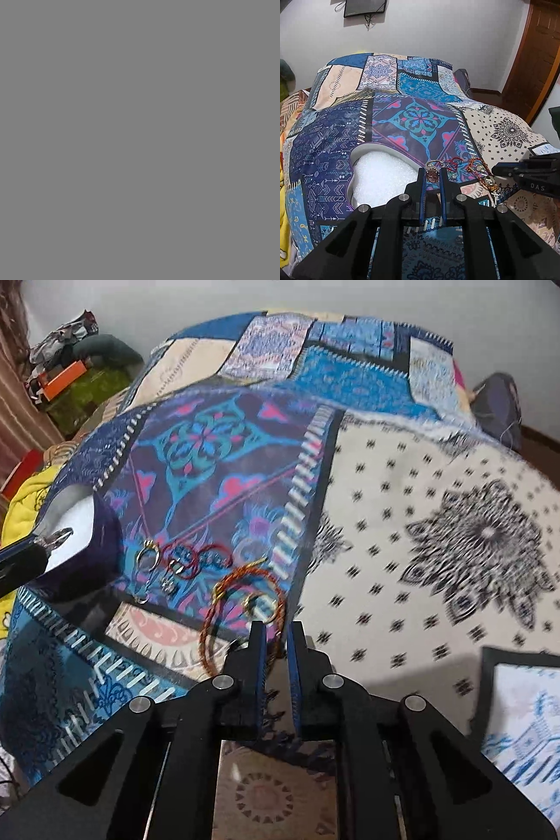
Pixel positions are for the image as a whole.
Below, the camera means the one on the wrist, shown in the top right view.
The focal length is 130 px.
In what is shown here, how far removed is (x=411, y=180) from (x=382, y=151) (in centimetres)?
5.8

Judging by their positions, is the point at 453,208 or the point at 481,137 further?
the point at 481,137

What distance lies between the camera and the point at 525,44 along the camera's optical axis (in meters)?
1.066

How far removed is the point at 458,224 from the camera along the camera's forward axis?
64 mm

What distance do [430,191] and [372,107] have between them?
0.634 ft

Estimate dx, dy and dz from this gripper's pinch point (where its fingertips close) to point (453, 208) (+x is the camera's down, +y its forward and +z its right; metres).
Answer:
(0.008, -0.058, 0.006)

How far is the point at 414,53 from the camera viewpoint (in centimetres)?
122.1

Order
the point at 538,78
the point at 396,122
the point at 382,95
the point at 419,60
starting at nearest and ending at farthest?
the point at 396,122 → the point at 382,95 → the point at 419,60 → the point at 538,78

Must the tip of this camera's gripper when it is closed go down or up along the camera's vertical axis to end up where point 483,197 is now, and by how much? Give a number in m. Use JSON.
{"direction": "down", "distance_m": 0.056}

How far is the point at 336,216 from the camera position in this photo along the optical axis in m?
0.121

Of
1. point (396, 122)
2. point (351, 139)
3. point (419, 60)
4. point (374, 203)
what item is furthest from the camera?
point (419, 60)

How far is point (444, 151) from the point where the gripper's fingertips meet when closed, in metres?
0.108

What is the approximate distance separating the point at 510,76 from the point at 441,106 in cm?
205.6

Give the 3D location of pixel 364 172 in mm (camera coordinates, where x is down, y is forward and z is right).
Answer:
(41, 155, -72)

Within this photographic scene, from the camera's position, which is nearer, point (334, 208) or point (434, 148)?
point (334, 208)

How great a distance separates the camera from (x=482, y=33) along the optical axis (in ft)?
3.622

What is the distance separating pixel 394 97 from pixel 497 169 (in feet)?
0.859

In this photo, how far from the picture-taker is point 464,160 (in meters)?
0.229

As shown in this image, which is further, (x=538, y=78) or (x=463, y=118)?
(x=538, y=78)

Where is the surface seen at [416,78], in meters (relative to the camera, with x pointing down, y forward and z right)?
(-0.309, 0.612, -0.020)

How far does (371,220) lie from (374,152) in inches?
4.73

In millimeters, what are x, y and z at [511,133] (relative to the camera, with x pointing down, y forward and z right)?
(-15, 249, 208)

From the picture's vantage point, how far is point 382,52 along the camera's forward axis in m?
1.115

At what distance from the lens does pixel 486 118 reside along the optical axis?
316 mm

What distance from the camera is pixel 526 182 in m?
0.112

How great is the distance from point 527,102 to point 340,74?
6.772 feet

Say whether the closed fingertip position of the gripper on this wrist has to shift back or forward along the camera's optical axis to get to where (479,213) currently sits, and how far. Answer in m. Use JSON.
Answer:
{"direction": "back", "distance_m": 0.069}
